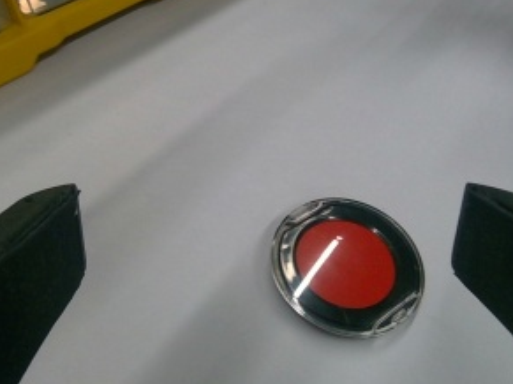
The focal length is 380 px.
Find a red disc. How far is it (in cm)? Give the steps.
Pixel: (342, 256)
Edge pixels: (297, 265), (394, 265)
Size in the image = 394 - 297 = 97 px
Physical size ~ 4.0 cm
Distance = focal length * physical size / size in the image = 380 * 4.0 / 97 = 15.7 cm
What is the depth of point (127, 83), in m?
0.25
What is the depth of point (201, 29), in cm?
29.0
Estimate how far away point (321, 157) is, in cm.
20.7
